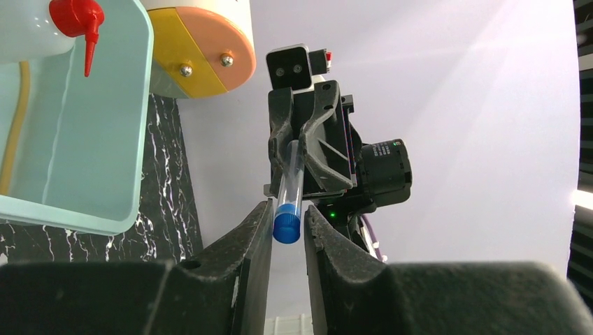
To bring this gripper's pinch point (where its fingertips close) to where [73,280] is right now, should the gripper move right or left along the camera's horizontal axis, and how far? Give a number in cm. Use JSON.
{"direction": "left", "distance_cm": 2.1}

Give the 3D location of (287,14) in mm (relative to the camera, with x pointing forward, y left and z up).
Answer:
(742, 8, 386)

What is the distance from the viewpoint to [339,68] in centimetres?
75.4

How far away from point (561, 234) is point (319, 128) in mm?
898

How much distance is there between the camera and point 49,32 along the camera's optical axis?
28.4 cm

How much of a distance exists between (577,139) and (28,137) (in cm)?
108.6

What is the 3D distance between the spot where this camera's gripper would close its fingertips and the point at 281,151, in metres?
0.047

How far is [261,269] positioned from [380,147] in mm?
261

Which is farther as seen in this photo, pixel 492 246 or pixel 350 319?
pixel 492 246

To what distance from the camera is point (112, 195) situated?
0.320m

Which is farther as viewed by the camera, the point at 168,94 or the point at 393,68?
the point at 393,68

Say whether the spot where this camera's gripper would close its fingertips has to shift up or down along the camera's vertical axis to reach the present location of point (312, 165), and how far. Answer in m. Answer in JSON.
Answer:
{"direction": "up", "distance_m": 0.021}

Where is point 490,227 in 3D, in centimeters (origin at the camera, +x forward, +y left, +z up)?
(78.4, -52.3, -15.0)

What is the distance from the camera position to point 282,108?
25.6cm

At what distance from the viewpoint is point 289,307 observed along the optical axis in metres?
0.871

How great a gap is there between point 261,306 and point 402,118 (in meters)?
0.737

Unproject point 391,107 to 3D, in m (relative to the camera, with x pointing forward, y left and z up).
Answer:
(0.759, -0.252, 0.160)

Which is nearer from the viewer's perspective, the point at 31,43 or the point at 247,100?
the point at 31,43

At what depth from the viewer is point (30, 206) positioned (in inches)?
8.11

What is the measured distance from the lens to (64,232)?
39.6cm

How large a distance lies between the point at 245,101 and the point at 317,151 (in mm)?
614

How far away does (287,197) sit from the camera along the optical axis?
0.495 ft

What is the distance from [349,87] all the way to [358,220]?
465mm

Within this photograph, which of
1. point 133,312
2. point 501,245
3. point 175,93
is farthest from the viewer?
point 501,245

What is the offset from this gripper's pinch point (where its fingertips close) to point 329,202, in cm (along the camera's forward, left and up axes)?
(21.0, -4.7, -2.0)

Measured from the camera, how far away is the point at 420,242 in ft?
2.641

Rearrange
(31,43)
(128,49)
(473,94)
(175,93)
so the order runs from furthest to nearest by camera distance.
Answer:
(473,94), (175,93), (128,49), (31,43)
